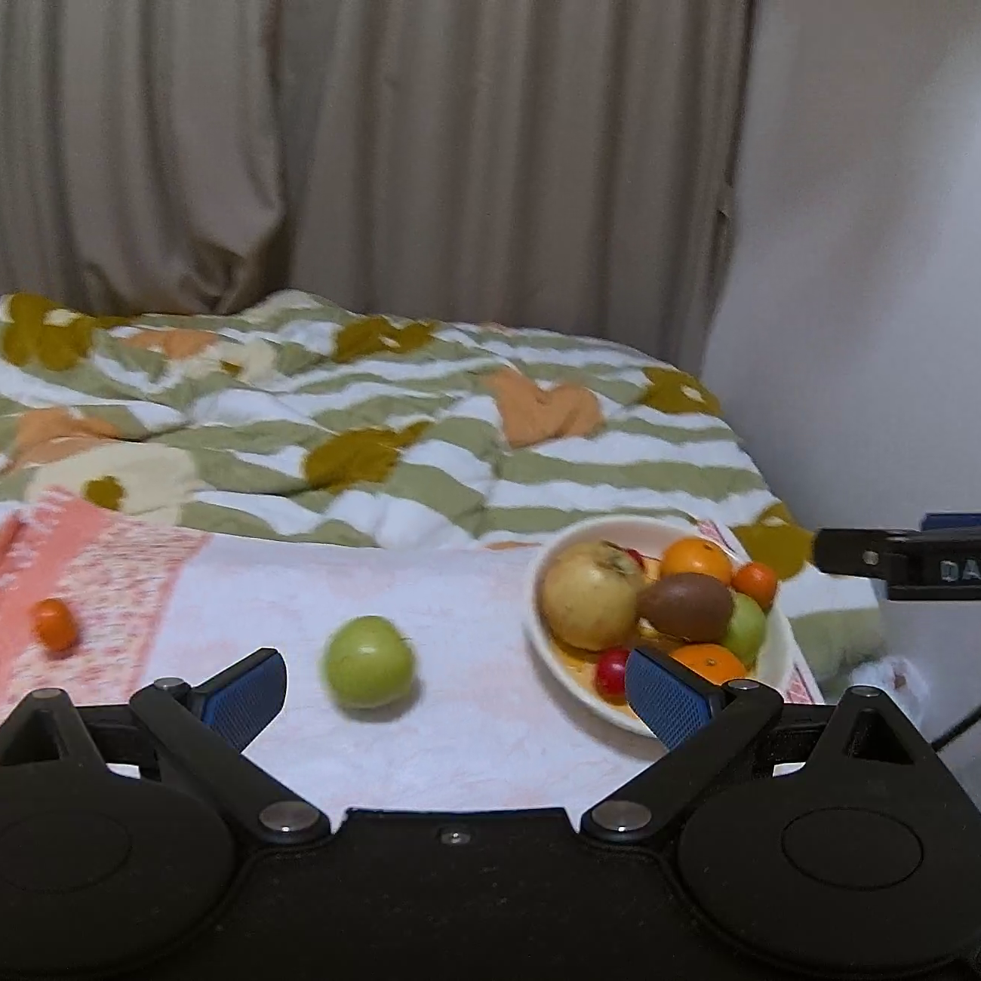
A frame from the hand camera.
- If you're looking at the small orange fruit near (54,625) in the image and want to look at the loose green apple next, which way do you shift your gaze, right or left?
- Right.
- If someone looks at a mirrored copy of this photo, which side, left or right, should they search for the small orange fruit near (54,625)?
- Right.
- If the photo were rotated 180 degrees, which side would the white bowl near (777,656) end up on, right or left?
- Left.
